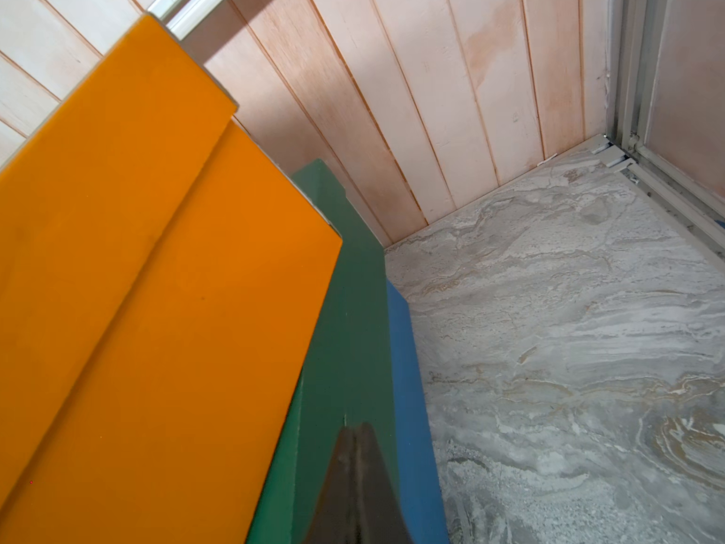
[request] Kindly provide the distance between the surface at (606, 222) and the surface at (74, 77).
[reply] 606 millimeters.
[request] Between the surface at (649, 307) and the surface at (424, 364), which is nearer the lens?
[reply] The surface at (649, 307).
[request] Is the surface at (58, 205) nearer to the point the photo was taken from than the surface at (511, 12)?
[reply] Yes.
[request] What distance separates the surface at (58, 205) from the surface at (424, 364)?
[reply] 370 millimeters.
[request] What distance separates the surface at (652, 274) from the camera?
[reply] 319 millimeters.
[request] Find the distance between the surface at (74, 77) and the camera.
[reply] 328 millimeters.
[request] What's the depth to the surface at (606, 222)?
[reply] 364 millimeters.
